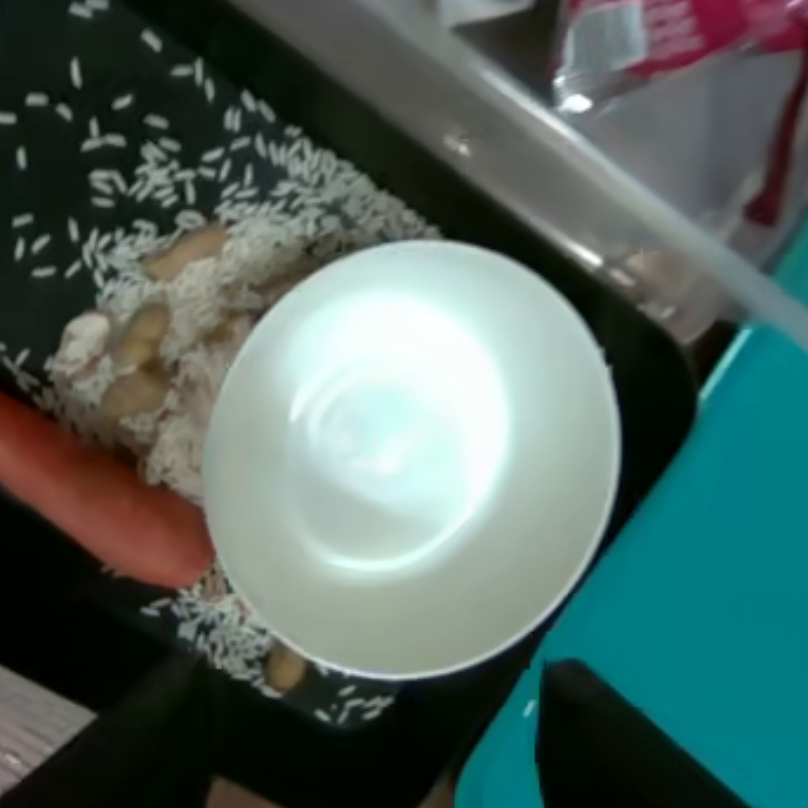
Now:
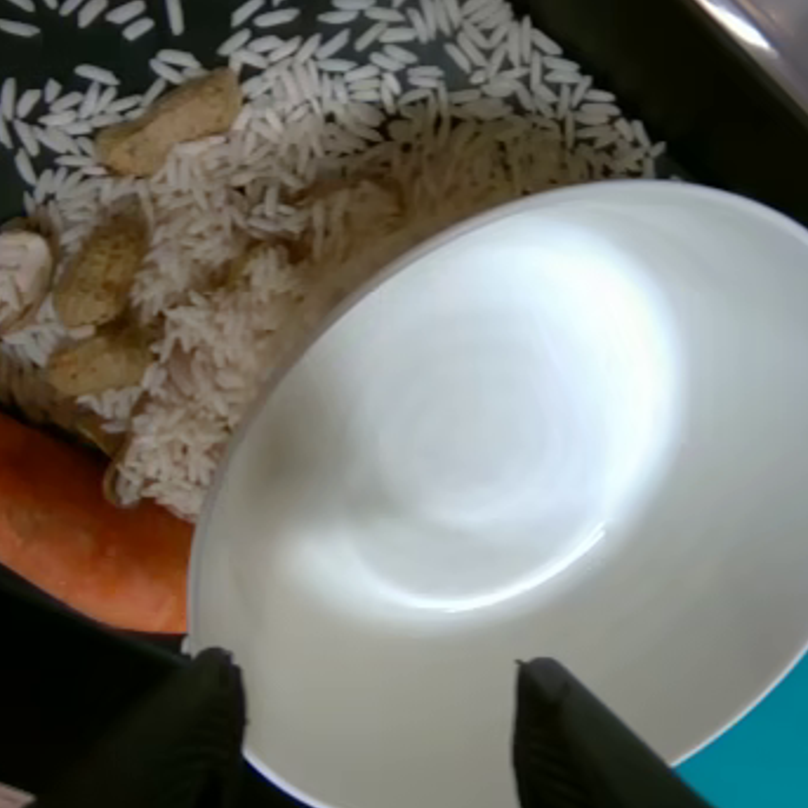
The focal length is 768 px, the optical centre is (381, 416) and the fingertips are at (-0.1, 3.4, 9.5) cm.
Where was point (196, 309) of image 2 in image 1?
[199, 352]
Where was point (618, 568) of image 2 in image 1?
[485, 529]
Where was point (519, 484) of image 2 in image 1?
[412, 471]
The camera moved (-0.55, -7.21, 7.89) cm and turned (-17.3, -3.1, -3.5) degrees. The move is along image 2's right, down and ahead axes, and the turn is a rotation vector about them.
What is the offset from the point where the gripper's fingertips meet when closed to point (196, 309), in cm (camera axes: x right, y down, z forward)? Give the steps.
Same point in image 1: (199, 352)
Lens distortion: small
With the camera's turn undone = (199, 352) rotated by (17.3, 3.1, 3.5) degrees = (242, 96)
Parallax in y = 96 - 309 = -213 px
Pixels from centre = 96 - 416 = -320 px
Depth = (focal length * move down - pixels from centre * move ahead) / parallax = (768 * (-7.21) - (-320) * 7.89) / (-213) = (-5537.28 - (-2524.8)) / (-213) = -3012.48 / (-213) = 14.1 cm
Right of the camera = (x - centre x) * depth / focal length = (196 - 381) * 14.1 / 768 = -3.4 cm
Down from the camera = (y - centre y) * depth / focal length = (309 - 416) * 14.1 / 768 = -2.0 cm
Offset = (right, down, depth) - fingertips = (-3.4, -2.0, 14.1) - (-0.1, 3.4, 9.5) = (-3.3, -5.4, 4.6) cm
Would closing now pinch that exact spot? no
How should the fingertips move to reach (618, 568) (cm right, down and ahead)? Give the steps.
Same point in image 1: (485, 529)
Lens distortion: small
With the camera's turn undone = (485, 529) rotated by (17.3, 3.1, 3.5) degrees = (528, 303)
Parallax in y = 303 - 568 = -265 px
Pixels from centre = 303 - 416 = -113 px
Depth = (focal length * move down - pixels from centre * move ahead) / parallax = (768 * (-7.21) - (-113) * 7.89) / (-265) = (-5537.28 - (-891.57)) / (-265) = -4645.71 / (-265) = 17.5 cm
Right of the camera = (x - centre x) * depth / focal length = (618 - 381) * 17.5 / 768 = 5.4 cm
Down from the camera = (y - centre y) * depth / focal length = (568 - 416) * 17.5 / 768 = 3.5 cm
Offset = (right, down, depth) - fingertips = (5.4, 3.5, 17.5) - (-0.1, 3.4, 9.5) = (5.5, 0.1, 8.0) cm
Would closing now pinch that exact spot? no
